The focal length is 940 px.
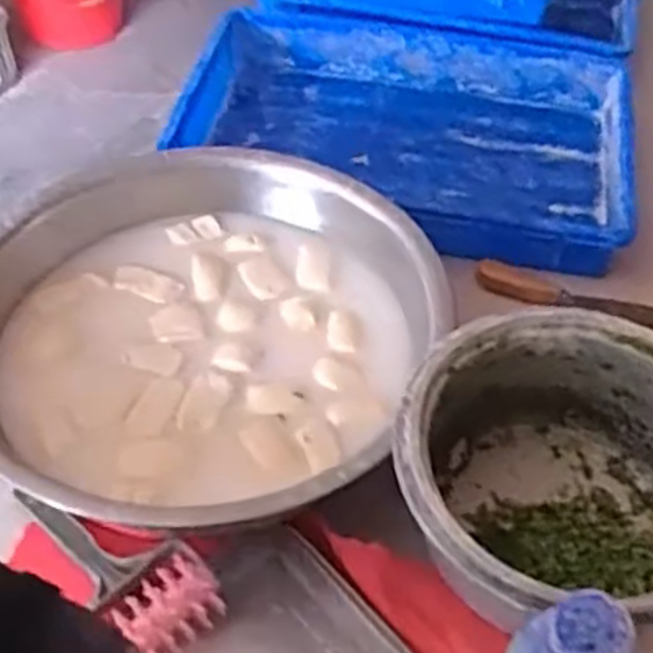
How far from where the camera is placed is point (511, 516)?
729 millimetres

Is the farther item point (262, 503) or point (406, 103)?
point (406, 103)

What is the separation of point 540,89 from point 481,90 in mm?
70

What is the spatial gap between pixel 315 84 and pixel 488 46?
8.41 inches

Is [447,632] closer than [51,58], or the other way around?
[447,632]

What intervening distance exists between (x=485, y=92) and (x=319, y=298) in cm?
45.8

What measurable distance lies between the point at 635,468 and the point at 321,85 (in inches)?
25.08

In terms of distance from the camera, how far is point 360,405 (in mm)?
742

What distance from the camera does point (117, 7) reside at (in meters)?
2.600

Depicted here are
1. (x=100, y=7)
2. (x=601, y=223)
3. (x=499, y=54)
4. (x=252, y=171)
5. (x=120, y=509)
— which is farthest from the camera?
(x=100, y=7)

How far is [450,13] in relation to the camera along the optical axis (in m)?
1.121

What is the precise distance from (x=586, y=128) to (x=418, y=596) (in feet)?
2.154

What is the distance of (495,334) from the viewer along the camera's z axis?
710mm

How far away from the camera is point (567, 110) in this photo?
1.117m

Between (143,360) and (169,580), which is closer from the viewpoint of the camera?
(169,580)

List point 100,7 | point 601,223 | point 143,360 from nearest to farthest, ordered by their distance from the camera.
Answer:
point 143,360
point 601,223
point 100,7

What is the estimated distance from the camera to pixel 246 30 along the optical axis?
1140 mm

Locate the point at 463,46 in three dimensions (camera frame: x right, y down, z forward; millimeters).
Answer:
(163, -329, 1120)

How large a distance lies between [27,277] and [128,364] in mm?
128

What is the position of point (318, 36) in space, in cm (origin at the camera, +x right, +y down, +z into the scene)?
(-0.8, -34.0, 113.2)

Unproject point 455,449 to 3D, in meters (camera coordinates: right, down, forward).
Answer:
(0.109, 0.103, 0.777)

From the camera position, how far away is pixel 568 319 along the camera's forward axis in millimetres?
724

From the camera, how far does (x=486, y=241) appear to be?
934mm
